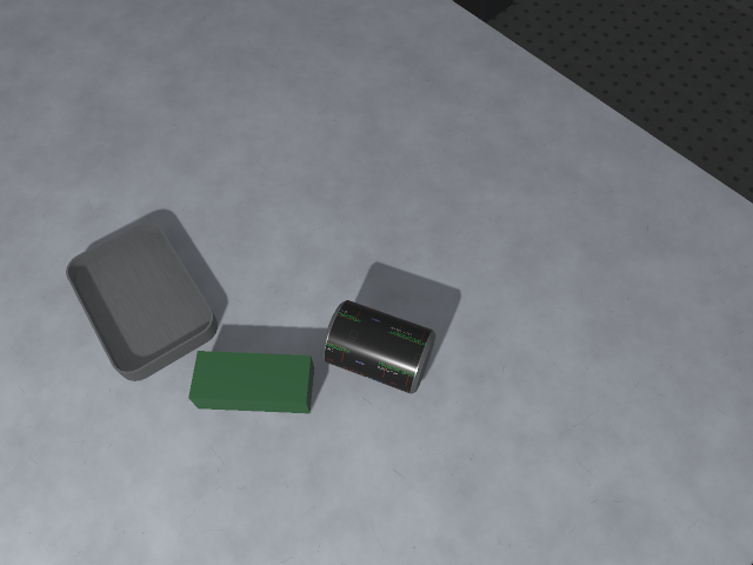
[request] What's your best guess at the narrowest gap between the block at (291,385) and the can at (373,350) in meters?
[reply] Approximately 0.012m.
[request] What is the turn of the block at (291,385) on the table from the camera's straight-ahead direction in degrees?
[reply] Approximately 86 deg.
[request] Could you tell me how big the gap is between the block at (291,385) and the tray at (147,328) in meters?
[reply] Approximately 0.023m.
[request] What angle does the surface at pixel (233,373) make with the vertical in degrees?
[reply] Approximately 90 deg.
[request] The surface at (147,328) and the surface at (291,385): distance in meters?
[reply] Approximately 0.203m.
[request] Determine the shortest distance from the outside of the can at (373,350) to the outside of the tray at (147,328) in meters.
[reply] Approximately 0.138m.
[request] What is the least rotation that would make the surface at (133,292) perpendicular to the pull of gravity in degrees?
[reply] Approximately 0 deg.
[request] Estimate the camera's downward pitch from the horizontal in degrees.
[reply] Approximately 62 deg.
